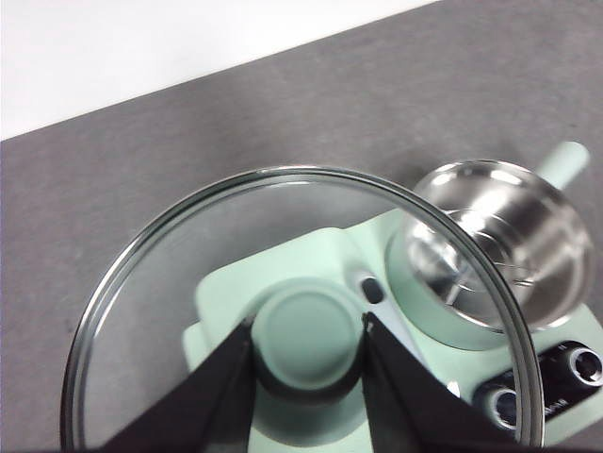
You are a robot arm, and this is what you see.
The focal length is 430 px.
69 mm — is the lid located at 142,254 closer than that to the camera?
No.
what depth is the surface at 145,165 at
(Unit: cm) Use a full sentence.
Looking through the camera, the surface at 145,165 is about 55.5 cm away.
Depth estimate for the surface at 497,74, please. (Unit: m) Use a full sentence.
In this image, the depth of the surface at 497,74 is roughly 0.623 m.
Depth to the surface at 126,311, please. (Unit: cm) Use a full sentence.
The z-distance from the camera to the surface at 126,311 is 47.0 cm.
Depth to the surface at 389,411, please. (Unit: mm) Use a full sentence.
Looking through the camera, the surface at 389,411 is about 90 mm away.
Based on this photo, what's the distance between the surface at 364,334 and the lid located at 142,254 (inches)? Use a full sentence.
The 3D distance between the surface at 364,334 and the lid located at 142,254 comes to 3.8 in.
